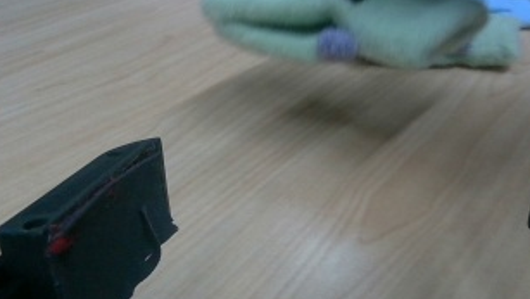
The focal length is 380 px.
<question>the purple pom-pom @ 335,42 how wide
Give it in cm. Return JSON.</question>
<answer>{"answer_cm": 1.5}</answer>
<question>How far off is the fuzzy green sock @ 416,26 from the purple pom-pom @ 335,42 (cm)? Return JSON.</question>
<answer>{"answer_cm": 3.2}</answer>
